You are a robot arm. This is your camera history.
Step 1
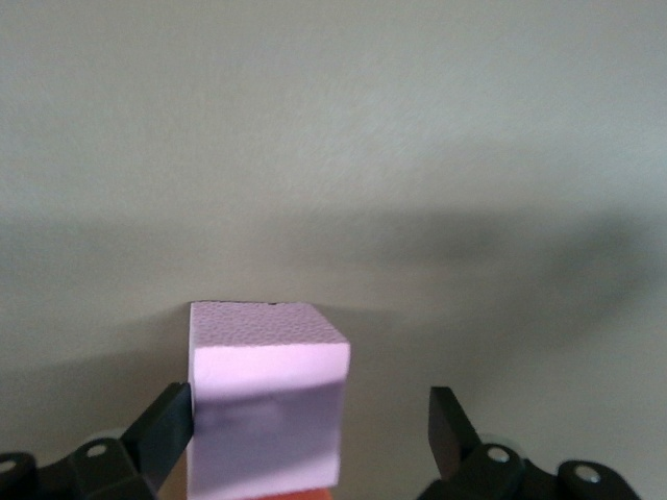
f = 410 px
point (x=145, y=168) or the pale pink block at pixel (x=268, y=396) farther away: point (x=145, y=168)
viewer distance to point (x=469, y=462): 10.3 cm
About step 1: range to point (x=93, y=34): 16.9 cm
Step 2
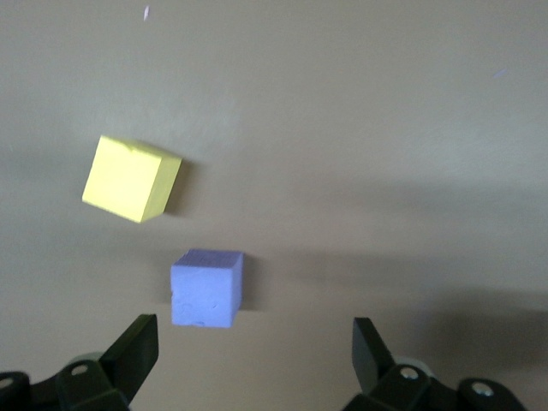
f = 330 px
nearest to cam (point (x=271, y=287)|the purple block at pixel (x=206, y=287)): the purple block at pixel (x=206, y=287)
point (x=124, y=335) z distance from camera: 12.9 cm
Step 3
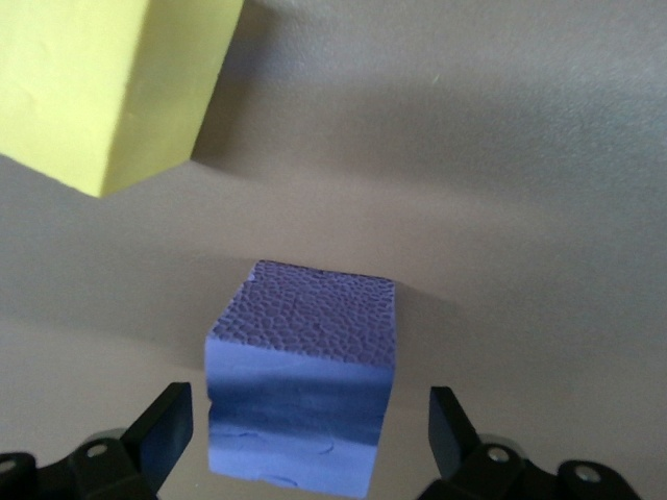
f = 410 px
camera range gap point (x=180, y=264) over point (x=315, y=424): 4.5 cm
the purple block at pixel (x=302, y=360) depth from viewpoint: 12.6 cm
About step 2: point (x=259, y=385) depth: 39.1 cm
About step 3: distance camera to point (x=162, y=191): 16.7 cm
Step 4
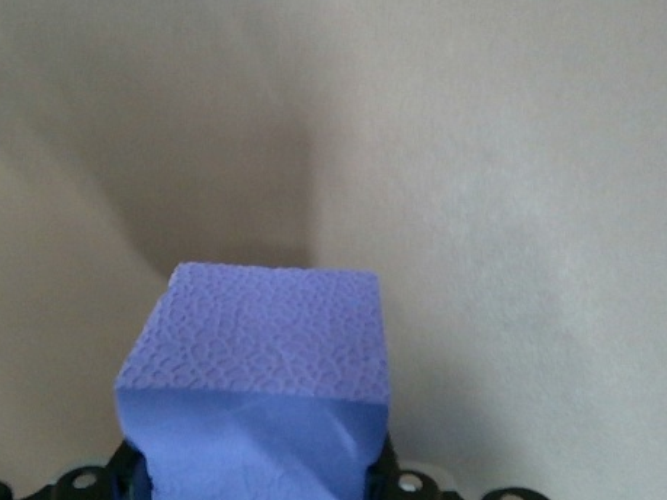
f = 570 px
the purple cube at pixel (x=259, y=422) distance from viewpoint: 11.8 cm
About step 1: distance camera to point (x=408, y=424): 24.2 cm
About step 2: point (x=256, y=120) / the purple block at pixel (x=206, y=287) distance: 17.6 cm
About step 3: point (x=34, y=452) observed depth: 23.8 cm
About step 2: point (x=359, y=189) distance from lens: 35.3 cm
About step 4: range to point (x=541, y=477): 27.9 cm
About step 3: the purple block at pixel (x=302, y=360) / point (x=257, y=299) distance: 3.5 cm
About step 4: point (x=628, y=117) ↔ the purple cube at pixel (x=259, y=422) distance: 17.0 cm
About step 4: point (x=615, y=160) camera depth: 21.2 cm
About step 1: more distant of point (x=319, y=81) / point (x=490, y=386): point (x=490, y=386)
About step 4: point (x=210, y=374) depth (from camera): 11.9 cm
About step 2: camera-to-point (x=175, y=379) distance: 39.3 cm
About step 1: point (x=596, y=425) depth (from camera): 28.8 cm
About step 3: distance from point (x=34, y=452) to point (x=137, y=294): 14.0 cm
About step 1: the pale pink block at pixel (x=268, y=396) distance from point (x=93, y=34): 16.6 cm
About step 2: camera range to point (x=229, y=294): 31.6 cm
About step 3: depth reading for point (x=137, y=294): 18.8 cm
